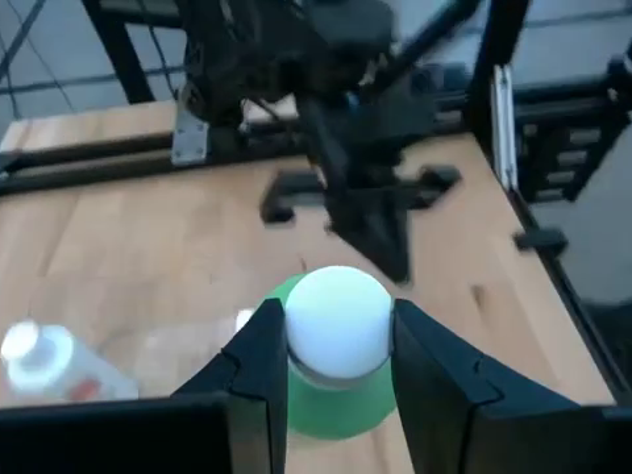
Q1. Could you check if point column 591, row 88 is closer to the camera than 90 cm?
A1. yes

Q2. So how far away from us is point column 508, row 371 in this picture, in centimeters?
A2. around 7 cm

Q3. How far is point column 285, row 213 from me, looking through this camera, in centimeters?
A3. around 33 cm

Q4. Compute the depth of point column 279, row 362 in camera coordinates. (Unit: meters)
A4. around 0.07 m

